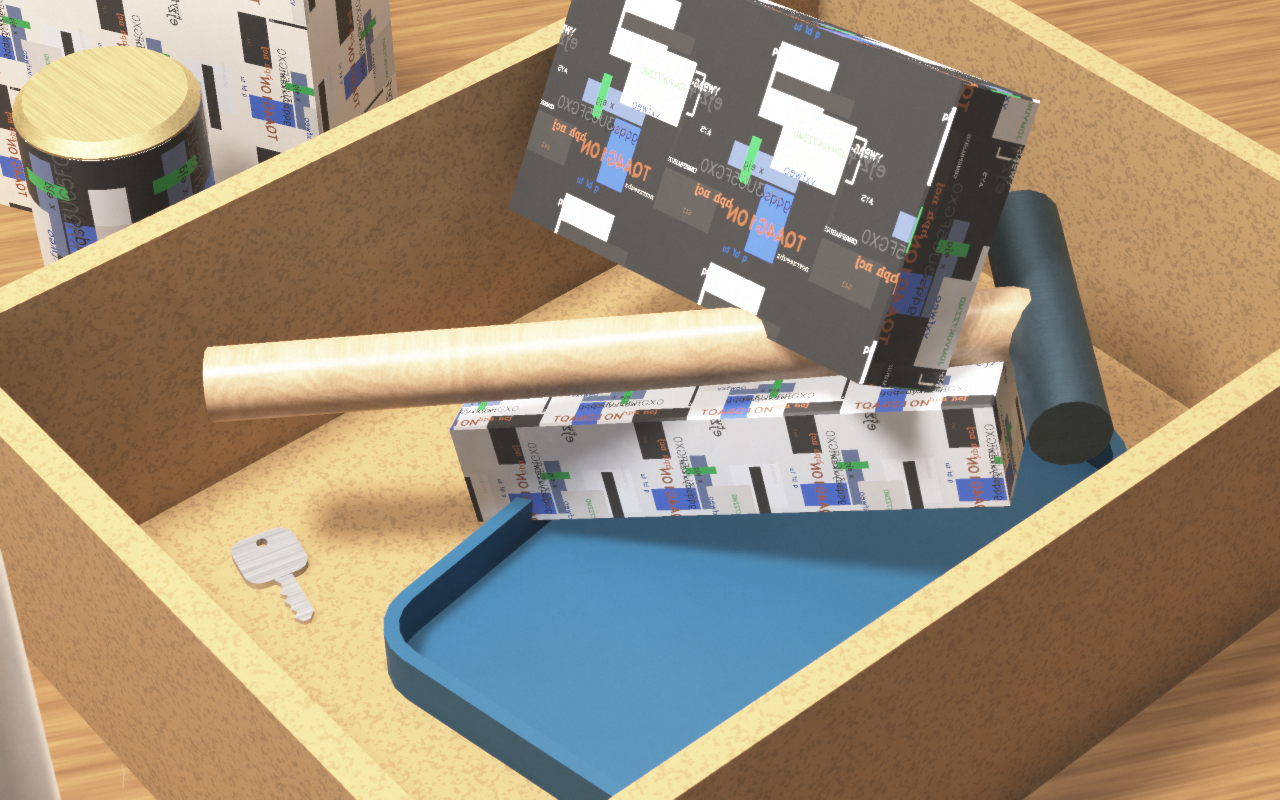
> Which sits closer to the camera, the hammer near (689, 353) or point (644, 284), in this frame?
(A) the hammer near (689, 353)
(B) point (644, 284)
(A) the hammer near (689, 353)
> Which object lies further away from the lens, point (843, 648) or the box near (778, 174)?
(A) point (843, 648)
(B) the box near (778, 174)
(B) the box near (778, 174)
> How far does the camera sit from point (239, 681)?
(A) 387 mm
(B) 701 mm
(B) 701 mm
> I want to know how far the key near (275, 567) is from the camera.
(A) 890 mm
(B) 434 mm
(A) 890 mm
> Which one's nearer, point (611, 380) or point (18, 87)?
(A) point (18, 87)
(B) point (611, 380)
(B) point (611, 380)
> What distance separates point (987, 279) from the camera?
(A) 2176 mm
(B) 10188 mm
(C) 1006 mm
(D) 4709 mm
(C) 1006 mm
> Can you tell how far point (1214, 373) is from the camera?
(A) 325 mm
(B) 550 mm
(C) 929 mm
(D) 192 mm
(C) 929 mm
